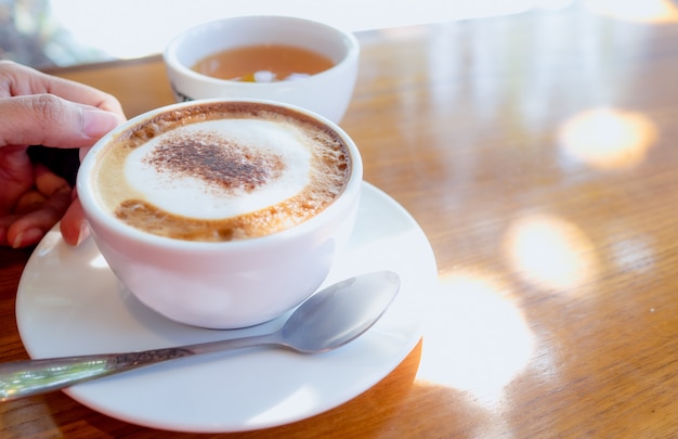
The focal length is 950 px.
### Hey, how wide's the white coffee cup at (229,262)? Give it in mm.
85

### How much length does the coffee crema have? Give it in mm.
97

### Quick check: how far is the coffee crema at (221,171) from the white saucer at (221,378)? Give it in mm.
79

